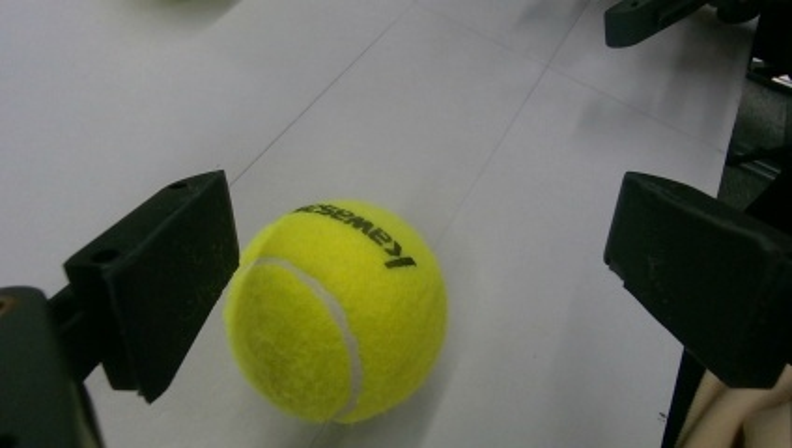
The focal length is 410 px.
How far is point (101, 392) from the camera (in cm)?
14.0
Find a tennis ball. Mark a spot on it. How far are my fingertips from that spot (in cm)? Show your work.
Where the fingertips would meet: pixel (413, 206), depth ≈ 10.8 cm
Tennis ball: pixel (337, 305), depth ≈ 9.8 cm
Ahead = object depth − fingertip depth = 9.8 − 10.8 = -1.0 cm
Right of the fingertips ≈ -1.9 cm
Down from the fingertips ≈ 2.4 cm
Total distance = √(ahead² + right² + down²) = √((-1.0)² + (-1.9)² + 2.4²) = 3.2 cm
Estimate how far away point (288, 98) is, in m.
0.21
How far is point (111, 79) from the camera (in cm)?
20.5
